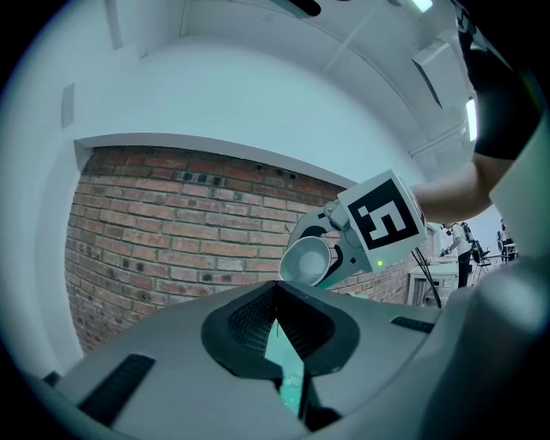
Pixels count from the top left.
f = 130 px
Query: Give the 3D distance separating the spot at (193,114) and the spot at (211,200).
A. 15.1 inches
B. 7.2 inches
C. 3.4 inches
Result: A
Query: How far back from the lens is the spot at (211,200)?
A. 9.4 inches
B. 20.4 inches
Result: B
Query: please estimate depth for the spot at (175,138)
A. 22.0 inches
B. 15.5 inches
Result: B
